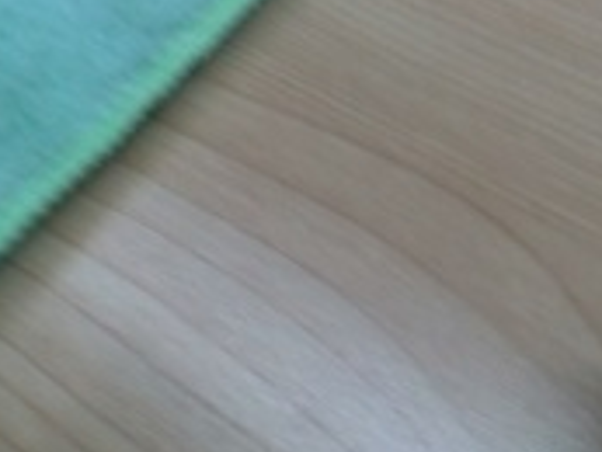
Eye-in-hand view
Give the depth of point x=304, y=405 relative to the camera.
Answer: 10.9 cm
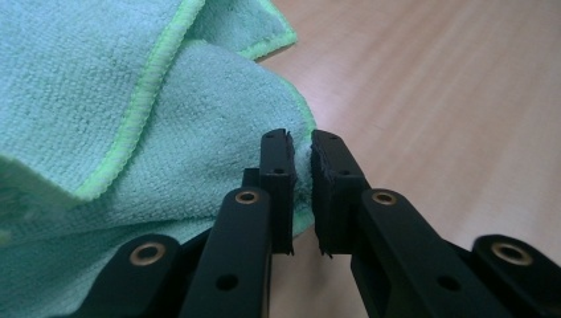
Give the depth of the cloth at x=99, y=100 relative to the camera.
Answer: 9.6 cm
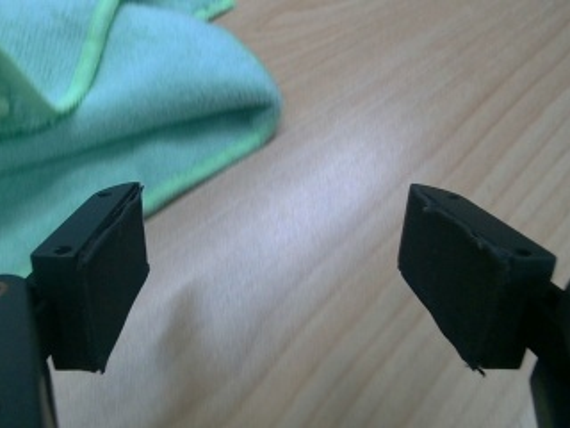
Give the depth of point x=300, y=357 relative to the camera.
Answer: 12.9 cm
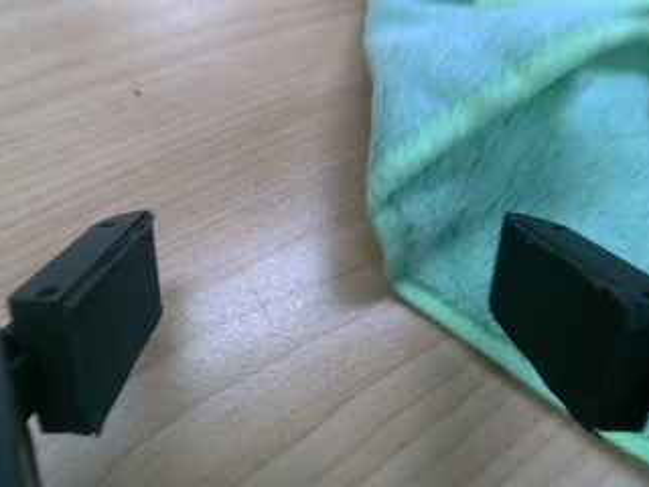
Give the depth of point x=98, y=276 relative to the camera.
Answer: 6.8 cm
